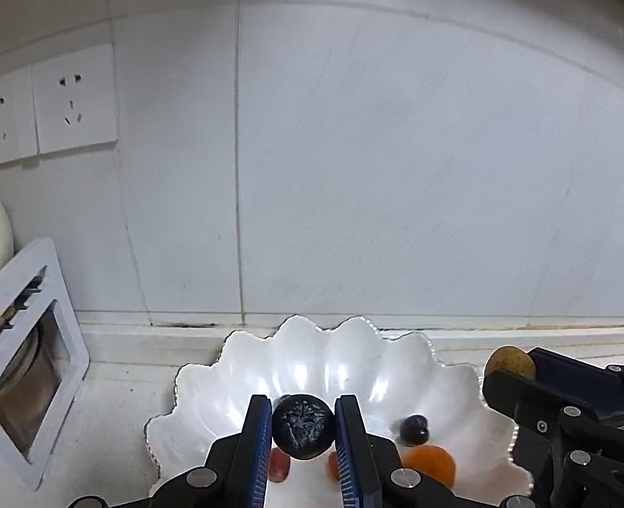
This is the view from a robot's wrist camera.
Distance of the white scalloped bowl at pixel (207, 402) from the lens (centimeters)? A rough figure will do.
around 29 cm
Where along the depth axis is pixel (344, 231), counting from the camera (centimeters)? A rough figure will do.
around 35 cm
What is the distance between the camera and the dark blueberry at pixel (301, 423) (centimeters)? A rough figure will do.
around 11 cm
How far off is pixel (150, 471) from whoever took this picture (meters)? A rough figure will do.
around 0.27 m
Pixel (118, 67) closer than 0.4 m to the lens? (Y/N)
Y
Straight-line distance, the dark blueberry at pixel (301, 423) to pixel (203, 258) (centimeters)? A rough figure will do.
around 27 cm
